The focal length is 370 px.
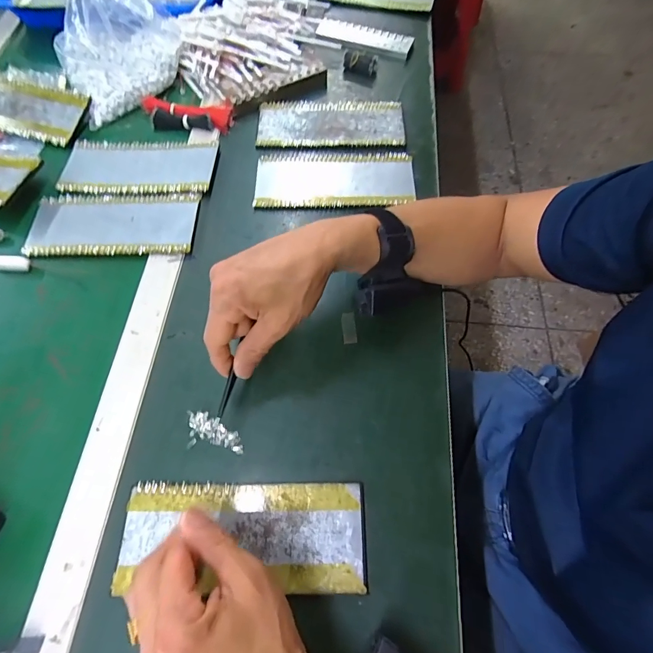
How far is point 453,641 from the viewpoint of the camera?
11.14 inches

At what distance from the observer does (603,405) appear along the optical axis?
0.943 feet

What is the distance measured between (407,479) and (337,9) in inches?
29.07

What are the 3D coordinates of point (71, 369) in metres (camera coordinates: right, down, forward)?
(-0.260, 0.044, 0.380)

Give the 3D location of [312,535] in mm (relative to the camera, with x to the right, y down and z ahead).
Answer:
(-11, 175, 309)

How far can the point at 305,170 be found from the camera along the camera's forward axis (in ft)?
1.61

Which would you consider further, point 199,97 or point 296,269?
point 199,97

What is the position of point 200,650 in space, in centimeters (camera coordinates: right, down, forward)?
(-7.0, 17.9, 20.3)

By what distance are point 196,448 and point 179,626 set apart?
0.15m

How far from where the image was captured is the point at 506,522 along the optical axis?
0.46 meters

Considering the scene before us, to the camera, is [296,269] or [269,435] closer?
[296,269]

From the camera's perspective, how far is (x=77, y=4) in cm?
50.6

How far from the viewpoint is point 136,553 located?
0.30m

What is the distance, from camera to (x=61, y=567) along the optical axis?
0.31 metres

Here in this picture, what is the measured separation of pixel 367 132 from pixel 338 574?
51.1 centimetres

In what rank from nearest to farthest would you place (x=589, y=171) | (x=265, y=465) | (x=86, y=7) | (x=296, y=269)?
(x=296, y=269), (x=265, y=465), (x=86, y=7), (x=589, y=171)

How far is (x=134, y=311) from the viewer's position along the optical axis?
405 mm

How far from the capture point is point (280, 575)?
0.964 feet

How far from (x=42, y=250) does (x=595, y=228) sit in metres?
0.56

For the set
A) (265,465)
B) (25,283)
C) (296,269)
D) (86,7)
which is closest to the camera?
(296,269)

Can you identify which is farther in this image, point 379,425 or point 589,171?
point 589,171

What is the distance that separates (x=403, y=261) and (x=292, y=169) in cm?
23.3

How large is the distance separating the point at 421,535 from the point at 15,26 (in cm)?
93.2
